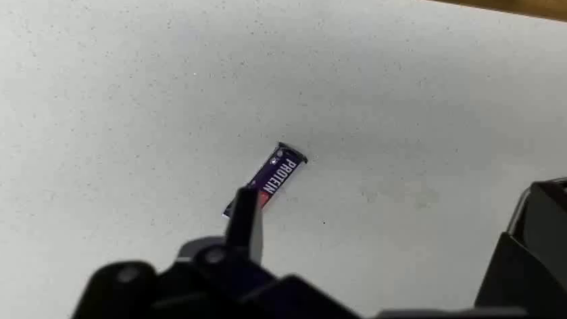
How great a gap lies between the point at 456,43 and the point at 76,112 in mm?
509

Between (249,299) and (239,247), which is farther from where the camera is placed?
(239,247)

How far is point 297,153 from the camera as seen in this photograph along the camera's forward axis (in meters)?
0.685

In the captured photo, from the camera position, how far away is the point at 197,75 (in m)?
0.630

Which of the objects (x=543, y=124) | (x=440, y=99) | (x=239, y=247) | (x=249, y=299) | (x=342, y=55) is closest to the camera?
(x=249, y=299)

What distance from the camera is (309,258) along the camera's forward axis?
2.590 feet

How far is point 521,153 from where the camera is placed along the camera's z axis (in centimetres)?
76.9

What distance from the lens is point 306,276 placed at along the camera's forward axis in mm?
804

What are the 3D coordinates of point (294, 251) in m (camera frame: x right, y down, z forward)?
(0.017, 0.144, 0.778)

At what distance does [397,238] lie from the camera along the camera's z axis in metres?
0.801

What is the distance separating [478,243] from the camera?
32.95 inches

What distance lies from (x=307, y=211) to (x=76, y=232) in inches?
12.92

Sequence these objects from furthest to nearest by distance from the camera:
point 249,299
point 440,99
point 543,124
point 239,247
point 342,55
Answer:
point 543,124
point 440,99
point 342,55
point 239,247
point 249,299

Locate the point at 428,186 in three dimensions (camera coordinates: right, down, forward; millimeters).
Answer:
(227, 43, 767)

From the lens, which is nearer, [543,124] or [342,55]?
[342,55]

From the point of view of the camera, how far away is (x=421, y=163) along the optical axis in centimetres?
74.6

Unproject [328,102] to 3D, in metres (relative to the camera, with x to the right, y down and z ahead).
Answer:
(0.063, -0.079, 0.677)

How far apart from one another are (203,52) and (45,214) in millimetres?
309

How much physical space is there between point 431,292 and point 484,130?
1.018 feet

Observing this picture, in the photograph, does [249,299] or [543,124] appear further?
[543,124]

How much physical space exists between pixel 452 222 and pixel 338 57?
0.352m

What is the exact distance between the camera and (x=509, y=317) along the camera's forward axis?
0.306 feet

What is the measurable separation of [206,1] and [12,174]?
335mm
